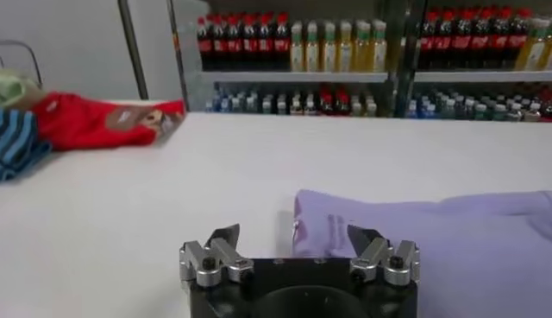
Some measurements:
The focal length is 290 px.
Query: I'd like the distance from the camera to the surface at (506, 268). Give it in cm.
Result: 25.7 cm or so.
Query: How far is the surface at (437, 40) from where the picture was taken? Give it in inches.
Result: Roughly 47.2 in from the viewpoint.
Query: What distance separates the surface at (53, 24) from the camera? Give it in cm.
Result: Roughly 192.3 cm.
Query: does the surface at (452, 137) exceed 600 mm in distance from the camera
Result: no
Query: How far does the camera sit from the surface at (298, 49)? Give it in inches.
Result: Looks like 50.1 in.
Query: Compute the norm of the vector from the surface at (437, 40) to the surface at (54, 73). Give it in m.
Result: The distance is about 2.485 m.
